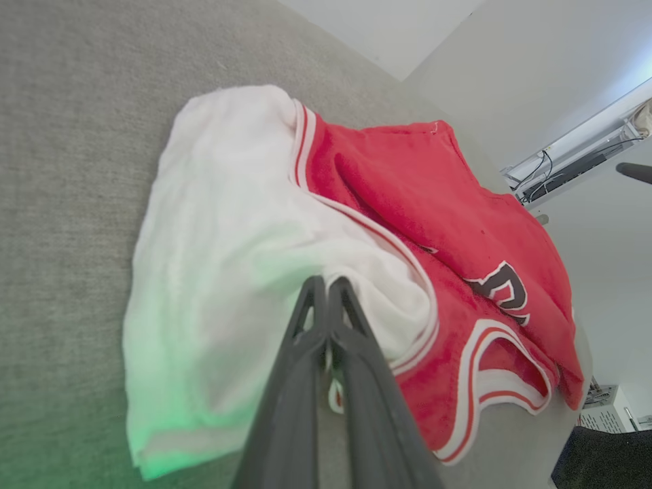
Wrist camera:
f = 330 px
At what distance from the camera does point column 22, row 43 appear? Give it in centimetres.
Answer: It's 11.4 centimetres away.
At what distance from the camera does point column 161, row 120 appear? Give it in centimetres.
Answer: It's 13.6 centimetres away.
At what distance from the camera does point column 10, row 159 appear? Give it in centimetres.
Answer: It's 9.6 centimetres away.
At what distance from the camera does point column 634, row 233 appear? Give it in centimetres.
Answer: It's 92.1 centimetres away.
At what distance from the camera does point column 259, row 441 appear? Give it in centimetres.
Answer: It's 5.6 centimetres away.
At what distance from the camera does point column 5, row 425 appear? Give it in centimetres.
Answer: It's 7.5 centimetres away.
